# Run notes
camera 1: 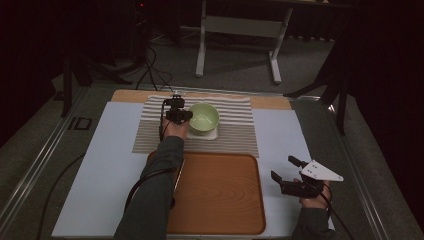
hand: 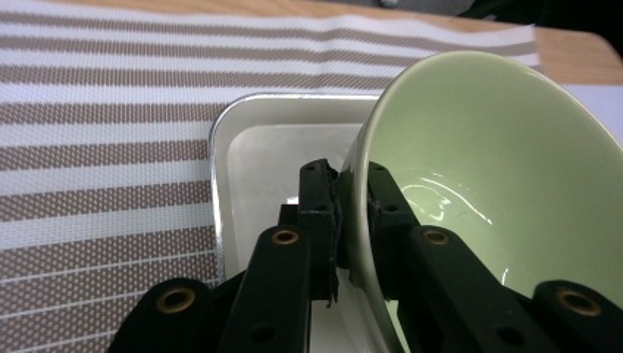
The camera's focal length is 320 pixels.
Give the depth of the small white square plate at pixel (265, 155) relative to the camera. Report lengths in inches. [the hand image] 6.6
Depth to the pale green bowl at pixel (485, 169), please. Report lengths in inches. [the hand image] 5.1
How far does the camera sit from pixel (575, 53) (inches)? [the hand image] 13.4
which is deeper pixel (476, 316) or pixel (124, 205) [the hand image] pixel (124, 205)
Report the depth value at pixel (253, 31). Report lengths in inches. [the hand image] 8.3
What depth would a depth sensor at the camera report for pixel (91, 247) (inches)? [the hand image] 5.1
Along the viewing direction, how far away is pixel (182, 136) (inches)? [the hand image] 6.3
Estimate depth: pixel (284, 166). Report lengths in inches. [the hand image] 6.6
